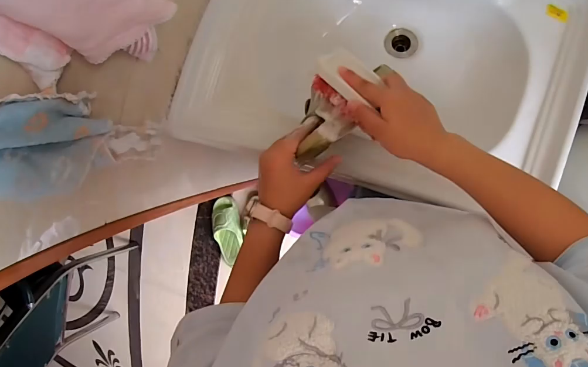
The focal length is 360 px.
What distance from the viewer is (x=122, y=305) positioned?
5.336ft

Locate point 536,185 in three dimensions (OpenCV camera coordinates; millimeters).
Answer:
(227, -6, 286)

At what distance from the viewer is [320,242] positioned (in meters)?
0.364

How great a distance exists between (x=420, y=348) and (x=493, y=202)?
0.184 m

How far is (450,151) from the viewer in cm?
33.0

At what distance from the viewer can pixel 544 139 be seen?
0.446 metres

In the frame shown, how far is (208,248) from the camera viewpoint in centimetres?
143.4

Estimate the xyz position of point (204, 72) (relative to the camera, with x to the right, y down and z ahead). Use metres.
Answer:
(-0.154, -0.183, 0.557)

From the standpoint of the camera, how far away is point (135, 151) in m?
0.462

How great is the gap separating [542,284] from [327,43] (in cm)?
52.6

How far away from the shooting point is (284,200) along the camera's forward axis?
1.359 feet

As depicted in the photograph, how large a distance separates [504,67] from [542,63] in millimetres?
64

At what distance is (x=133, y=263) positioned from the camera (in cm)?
156.1

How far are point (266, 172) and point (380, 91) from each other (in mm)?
159

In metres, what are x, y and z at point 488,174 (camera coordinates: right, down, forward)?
(0.184, -0.014, 0.310)

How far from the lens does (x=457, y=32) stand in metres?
0.536
